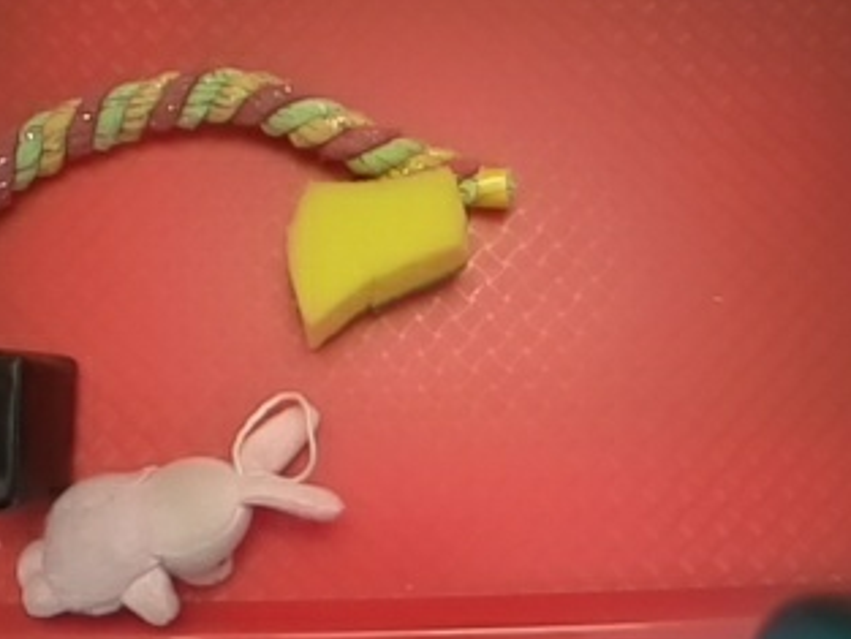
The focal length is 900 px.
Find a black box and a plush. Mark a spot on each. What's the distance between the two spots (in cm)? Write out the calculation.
Black box: pixel (9, 430), depth ≈ 25.2 cm
Plush: pixel (150, 526), depth ≈ 26.4 cm
Difference in the image plane ≈ 4.7 cm
Depth difference = 26.4 - 25.2 = 1.2 cm
Total distance = sqrt(difference in the image plane^2 + depth difference^2) = sqrt(4.7^2 + 1.2^2) = 4.9 cm
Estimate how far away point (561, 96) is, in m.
0.304
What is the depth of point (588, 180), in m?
0.302
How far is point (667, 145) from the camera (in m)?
0.304
